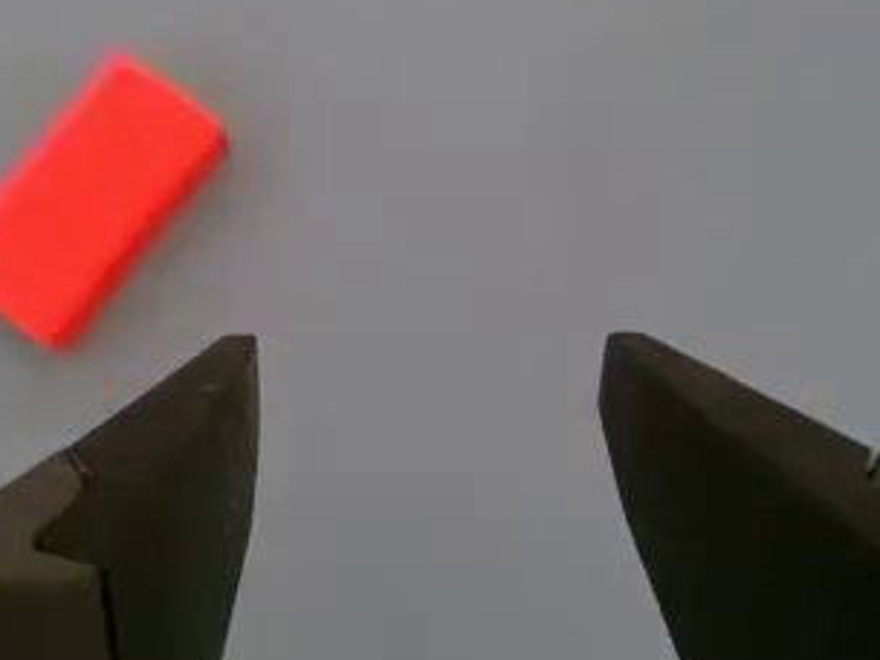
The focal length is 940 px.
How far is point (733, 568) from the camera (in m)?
0.077
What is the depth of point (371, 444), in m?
0.206
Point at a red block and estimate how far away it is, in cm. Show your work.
Position in the image: (50, 244)
Opposite edges: (30, 153), (146, 245)
Span in the image = sqrt((146 - 30)^2 + (245 - 153)^2) = 148 px
Physical span ≈ 3.4 cm
Distance from the camera = focal length * physical span / span in the image = 940 * 3.4 / 148 = 21.6 cm
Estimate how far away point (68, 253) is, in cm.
20.6
